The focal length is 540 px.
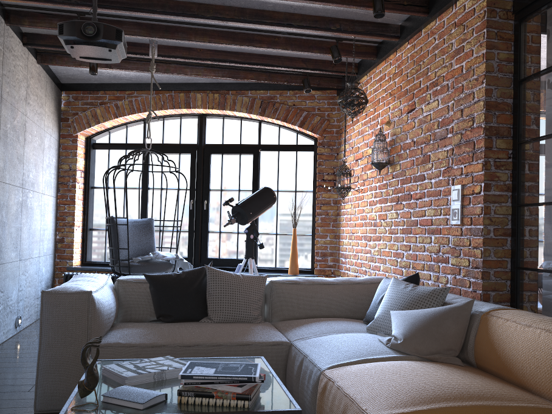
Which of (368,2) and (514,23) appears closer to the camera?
(514,23)

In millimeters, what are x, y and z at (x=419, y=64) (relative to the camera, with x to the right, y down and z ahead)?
(1112, -1104, 4181)

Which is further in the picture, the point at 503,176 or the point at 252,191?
the point at 252,191

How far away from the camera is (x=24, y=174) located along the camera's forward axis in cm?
505

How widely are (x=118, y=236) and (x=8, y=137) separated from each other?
1213 millimetres

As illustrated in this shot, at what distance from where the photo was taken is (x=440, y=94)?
382cm

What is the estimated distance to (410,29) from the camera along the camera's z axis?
4.25 m

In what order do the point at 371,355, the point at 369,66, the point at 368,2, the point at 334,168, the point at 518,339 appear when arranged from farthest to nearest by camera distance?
the point at 334,168
the point at 369,66
the point at 368,2
the point at 371,355
the point at 518,339

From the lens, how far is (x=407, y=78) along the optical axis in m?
4.40

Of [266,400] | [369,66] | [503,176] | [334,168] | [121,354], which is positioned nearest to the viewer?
[266,400]

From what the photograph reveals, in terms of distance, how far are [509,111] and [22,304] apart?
4.50 meters

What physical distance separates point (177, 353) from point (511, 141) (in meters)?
2.34

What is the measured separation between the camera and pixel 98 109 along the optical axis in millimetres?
6472

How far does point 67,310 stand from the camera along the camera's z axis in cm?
285

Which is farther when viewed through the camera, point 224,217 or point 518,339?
point 224,217

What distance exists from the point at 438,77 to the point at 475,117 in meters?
0.63

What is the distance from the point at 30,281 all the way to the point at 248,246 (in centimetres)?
219

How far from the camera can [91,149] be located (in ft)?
22.2

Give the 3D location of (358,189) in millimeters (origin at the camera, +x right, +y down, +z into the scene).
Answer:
(836, -171, 5425)

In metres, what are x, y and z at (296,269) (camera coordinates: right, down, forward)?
(0.23, 0.72, 6.16)

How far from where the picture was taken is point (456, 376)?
2.21 metres

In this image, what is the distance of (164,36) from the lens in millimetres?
4601

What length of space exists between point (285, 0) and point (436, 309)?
2.34 m
